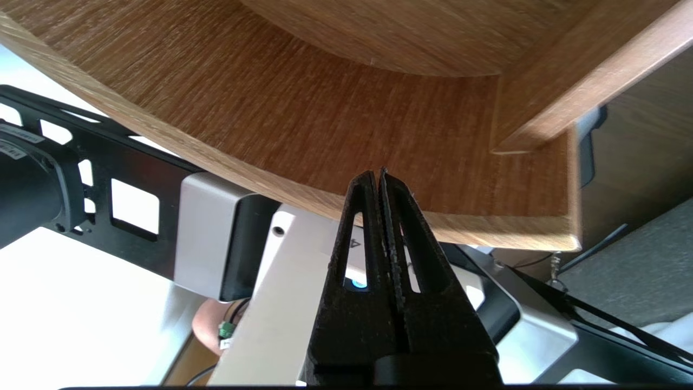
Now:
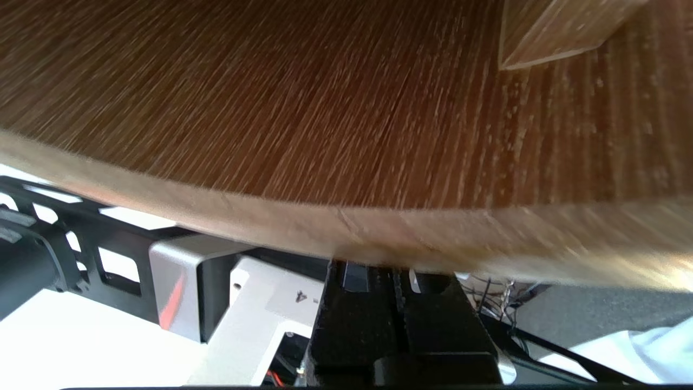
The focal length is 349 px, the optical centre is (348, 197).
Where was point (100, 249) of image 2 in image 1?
[115, 185]
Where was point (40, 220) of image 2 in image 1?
[49, 139]
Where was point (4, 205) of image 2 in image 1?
[2, 119]
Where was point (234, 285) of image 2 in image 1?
[274, 229]
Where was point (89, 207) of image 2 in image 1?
[115, 130]
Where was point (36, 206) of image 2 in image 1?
[44, 123]
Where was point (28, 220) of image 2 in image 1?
[34, 137]
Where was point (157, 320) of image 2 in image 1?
[170, 271]
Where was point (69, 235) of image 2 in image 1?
[82, 164]
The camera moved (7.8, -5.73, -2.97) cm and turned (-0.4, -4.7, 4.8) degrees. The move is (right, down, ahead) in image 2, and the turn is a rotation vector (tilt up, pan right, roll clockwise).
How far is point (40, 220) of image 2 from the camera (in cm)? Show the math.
Same point in image 1: (49, 139)
Lens distortion: small
Corrected for the turn = (49, 139) rotated by (0.4, 4.7, -4.8) degrees = (92, 163)
Shift in y = 163 - 220 = -57 px
Pixels from centre = 163 - 197 = -34 px
Depth = (focal length * move down - pixels from centre * move ahead) / shift = (349 * (-5.73) - (-34) * (-2.97)) / (-57) = (-1999.77 - 100.98) / (-57) = -2100.75 / (-57) = 36.9 cm
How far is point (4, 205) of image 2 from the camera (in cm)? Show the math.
Same point in image 1: (2, 119)
Lens distortion: small
Corrected for the turn = (2, 119) rotated by (0.4, 4.7, -4.8) degrees = (49, 148)
Shift in y = 148 - 205 = -57 px
Pixels from centre = 148 - 197 = -49 px
Depth = (focal length * move down - pixels from centre * move ahead) / shift = (349 * (-5.73) - (-49) * (-2.97)) / (-57) = (-1999.77 - 145.53) / (-57) = -2145.3 / (-57) = 37.6 cm
